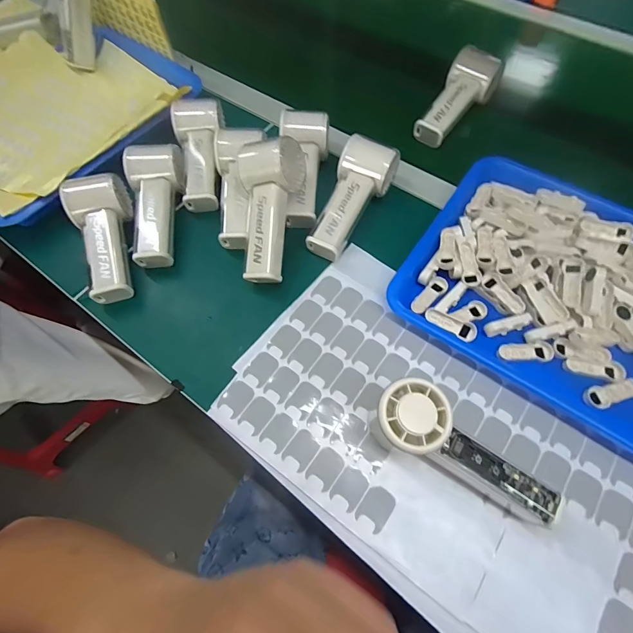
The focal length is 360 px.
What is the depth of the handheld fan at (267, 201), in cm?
38.7
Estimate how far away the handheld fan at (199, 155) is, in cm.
45.7
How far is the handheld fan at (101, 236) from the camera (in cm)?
40.8
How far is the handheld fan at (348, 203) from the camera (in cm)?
42.9
